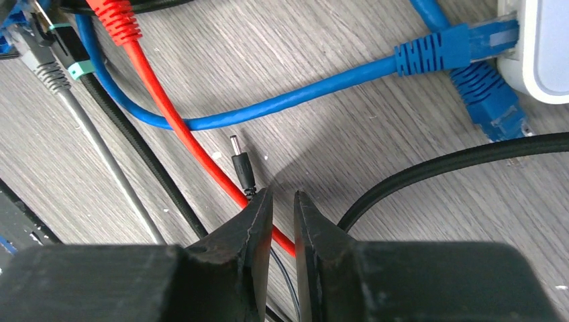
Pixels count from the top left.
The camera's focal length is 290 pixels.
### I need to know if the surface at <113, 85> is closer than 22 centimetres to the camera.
Yes.

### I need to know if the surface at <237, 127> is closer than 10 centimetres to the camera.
No.

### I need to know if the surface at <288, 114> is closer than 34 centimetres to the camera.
Yes.

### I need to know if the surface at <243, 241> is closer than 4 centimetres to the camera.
No.

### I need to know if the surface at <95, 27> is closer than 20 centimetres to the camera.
Yes.

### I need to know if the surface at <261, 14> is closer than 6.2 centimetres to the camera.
No.

